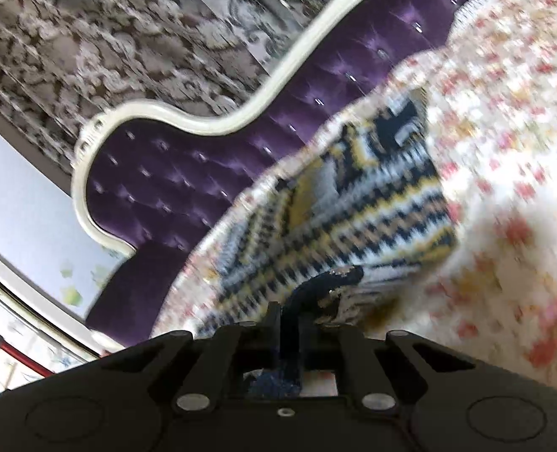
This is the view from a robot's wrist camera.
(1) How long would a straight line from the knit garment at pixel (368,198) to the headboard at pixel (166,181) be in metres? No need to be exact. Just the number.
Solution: 0.67
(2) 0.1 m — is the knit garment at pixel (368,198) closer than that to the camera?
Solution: No.
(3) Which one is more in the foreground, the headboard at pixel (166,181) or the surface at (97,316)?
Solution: surface at (97,316)
